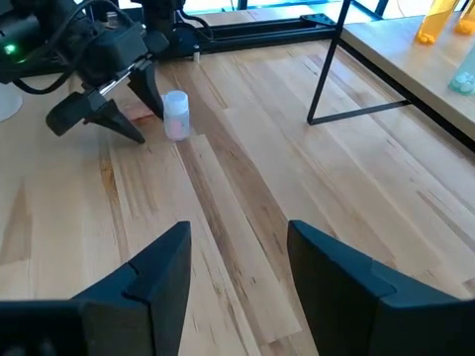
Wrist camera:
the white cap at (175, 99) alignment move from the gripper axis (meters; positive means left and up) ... 0.063, 0.004
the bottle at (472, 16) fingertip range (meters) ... 0.445
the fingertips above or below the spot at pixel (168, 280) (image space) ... above
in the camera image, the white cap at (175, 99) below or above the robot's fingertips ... above
